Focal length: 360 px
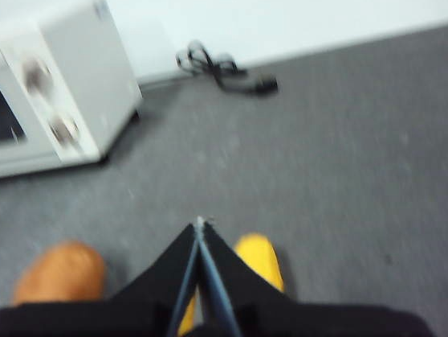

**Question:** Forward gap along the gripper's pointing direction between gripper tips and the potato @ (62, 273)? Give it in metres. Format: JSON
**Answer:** {"answer_m": 0.123}

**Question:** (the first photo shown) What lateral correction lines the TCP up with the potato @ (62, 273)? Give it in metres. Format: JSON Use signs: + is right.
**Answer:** {"right_m": -0.109}

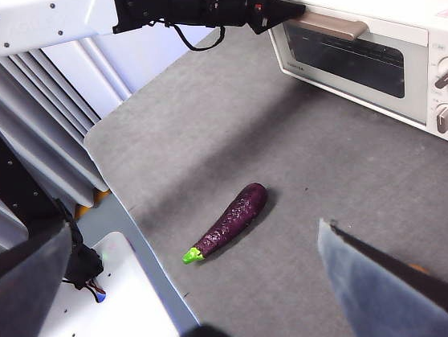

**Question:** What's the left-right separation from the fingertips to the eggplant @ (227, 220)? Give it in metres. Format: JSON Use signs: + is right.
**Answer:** {"right_m": 0.044}

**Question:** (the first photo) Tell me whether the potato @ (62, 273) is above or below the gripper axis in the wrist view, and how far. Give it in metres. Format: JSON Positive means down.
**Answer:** {"down_m": 0.115}

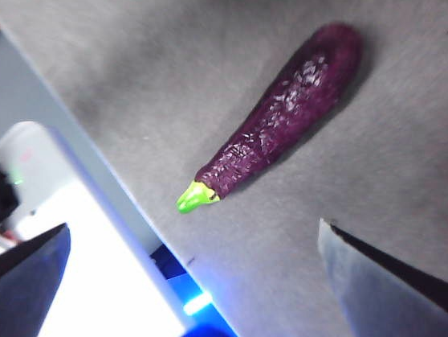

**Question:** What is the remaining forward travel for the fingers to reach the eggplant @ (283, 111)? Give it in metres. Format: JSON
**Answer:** {"answer_m": 0.123}

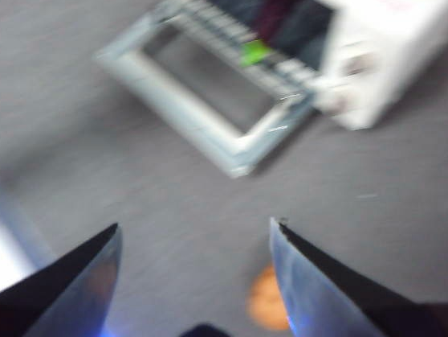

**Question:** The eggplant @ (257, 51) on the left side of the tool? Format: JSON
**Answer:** {"answer": false}

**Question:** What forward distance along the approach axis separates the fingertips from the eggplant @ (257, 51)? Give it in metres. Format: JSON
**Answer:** {"answer_m": 0.416}

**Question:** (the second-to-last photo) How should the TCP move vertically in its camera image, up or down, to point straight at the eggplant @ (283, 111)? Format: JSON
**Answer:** {"answer": "up"}

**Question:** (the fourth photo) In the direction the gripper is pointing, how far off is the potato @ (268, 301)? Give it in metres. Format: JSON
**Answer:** {"answer_m": 0.191}

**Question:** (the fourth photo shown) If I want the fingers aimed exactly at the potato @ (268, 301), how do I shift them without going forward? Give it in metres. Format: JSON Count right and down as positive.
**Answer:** {"right_m": 0.073, "down_m": 0.205}

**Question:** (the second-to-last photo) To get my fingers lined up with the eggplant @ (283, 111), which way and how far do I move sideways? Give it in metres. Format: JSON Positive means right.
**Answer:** {"right_m": 0.056}

